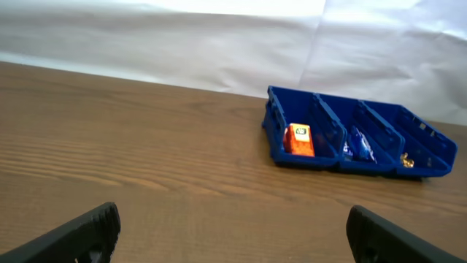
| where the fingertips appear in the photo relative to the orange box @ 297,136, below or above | below |
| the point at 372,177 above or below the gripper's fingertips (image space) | above |
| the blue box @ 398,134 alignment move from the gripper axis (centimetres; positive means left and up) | (-26, -10) |
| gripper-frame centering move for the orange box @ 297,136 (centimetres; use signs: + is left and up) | (-10, -11) |
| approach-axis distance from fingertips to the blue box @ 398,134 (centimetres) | 28 |
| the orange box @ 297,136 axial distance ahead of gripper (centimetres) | 28 |
